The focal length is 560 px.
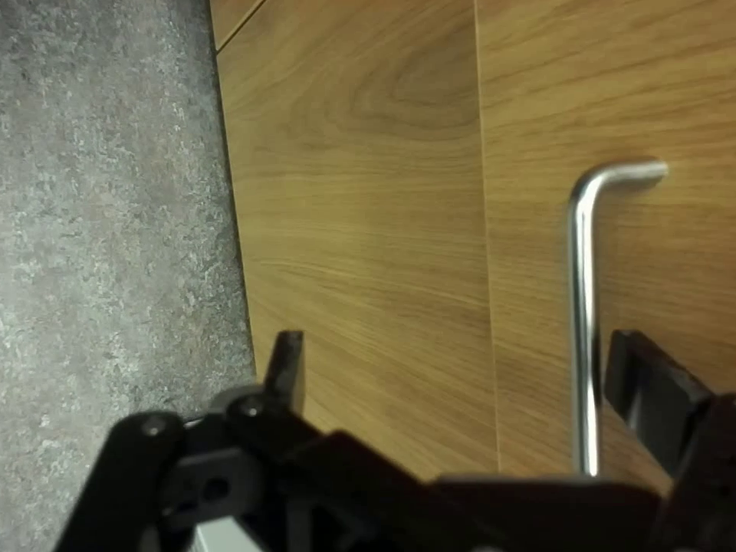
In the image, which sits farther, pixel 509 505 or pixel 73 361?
pixel 73 361

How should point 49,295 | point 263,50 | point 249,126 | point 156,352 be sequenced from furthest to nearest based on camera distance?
point 156,352, point 49,295, point 249,126, point 263,50

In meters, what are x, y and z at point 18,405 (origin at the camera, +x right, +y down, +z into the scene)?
(-0.478, 0.178, 0.749)

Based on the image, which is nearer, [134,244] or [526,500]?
[526,500]

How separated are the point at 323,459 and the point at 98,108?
0.79 metres

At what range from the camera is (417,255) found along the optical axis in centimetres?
33.9

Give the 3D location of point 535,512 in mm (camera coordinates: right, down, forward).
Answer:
(26, 37, 89)

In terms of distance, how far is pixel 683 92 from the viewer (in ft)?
0.50

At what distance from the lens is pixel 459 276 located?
0.989 ft

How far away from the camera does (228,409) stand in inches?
4.48

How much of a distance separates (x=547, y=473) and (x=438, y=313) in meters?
0.12

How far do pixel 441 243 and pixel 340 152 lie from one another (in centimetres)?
14.1

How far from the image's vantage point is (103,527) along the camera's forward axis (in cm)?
8.2

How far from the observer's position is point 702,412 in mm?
123

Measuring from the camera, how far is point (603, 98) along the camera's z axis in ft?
0.57

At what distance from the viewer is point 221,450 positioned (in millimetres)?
110

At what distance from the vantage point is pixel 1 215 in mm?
713

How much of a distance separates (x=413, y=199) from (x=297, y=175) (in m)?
0.21

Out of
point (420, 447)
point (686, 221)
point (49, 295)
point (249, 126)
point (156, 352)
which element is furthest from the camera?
point (156, 352)

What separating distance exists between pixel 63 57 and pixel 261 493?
0.79 m

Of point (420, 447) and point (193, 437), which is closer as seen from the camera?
point (193, 437)

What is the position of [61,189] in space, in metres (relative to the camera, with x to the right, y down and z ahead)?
(-0.411, -0.116, 0.738)

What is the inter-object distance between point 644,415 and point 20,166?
0.79 metres
